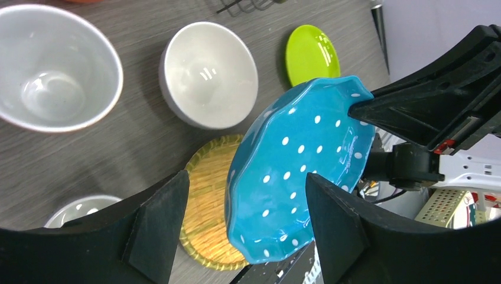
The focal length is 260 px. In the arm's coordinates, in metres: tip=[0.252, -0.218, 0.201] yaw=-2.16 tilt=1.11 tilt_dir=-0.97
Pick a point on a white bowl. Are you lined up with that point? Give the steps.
White bowl: pixel (207, 70)
Where the gripper would land if lowered straight down: (150, 172)
Offset right in the picture ≈ 0.061 m
Offset up in the picture ≈ 0.131 m
Picture right, in the arm's axes = (cos(yaw), sin(yaw)) = (cos(-2.16), sin(-2.16)) = (-0.556, -0.831)
Picture up, in the arm's axes = (-sin(yaw), cos(yaw)) = (0.831, -0.556)
Move = offset right × picture right + offset up × picture up = 0.061 × (-0.556, -0.831) + 0.131 × (0.831, -0.556) = (0.075, -0.124) m
Goal = tip + move = (0.252, -0.218) + (0.075, -0.124) = (0.327, -0.342) m
Length of the move = √(0.075² + (-0.124)²) = 0.145 m
Lined up (within 0.02 m)? 0.145 ≥ 0.02, so no
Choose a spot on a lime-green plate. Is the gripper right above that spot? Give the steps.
Lime-green plate: pixel (312, 62)
Where the gripper would land if lowered straight down: (150, 172)
Offset right in the picture ≈ 0.283 m
Offset up in the picture ≈ 0.203 m
Picture right, in the arm's axes = (cos(yaw), sin(yaw)) = (cos(-2.16), sin(-2.16)) = (-0.556, -0.831)
Picture up, in the arm's axes = (-sin(yaw), cos(yaw)) = (0.831, -0.556)
Move = offset right × picture right + offset up × picture up = 0.283 × (-0.556, -0.831) + 0.203 × (0.831, -0.556) = (0.011, -0.348) m
Goal = tip + move = (0.252, -0.218) + (0.011, -0.348) = (0.263, -0.566) m
Length of the move = √(0.011² + (-0.348)²) = 0.348 m
Lined up (within 0.02 m)? 0.348 ≥ 0.02, so no
